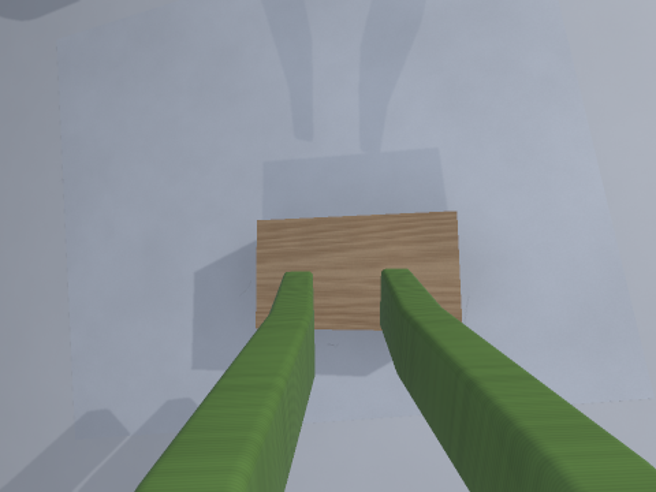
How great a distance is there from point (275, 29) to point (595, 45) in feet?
0.55

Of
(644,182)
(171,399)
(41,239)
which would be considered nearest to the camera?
(644,182)

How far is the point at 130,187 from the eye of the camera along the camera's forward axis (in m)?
0.23

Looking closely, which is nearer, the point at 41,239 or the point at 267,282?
the point at 267,282

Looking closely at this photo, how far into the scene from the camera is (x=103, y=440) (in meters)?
0.22

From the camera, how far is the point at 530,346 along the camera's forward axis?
6.98 inches

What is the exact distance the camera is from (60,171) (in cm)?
24.3

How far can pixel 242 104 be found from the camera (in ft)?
0.72

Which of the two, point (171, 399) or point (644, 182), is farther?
point (171, 399)

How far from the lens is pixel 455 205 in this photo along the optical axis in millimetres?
190

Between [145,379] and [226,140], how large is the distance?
0.476 feet

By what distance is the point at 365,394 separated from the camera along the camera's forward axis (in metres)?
0.19

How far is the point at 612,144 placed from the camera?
179mm

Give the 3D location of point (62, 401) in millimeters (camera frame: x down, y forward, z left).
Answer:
(93, 225, 159)

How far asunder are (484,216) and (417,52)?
95 millimetres

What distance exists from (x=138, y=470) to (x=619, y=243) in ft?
0.90

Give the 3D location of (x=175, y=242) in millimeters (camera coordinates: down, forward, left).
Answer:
(-2, 220, 89)
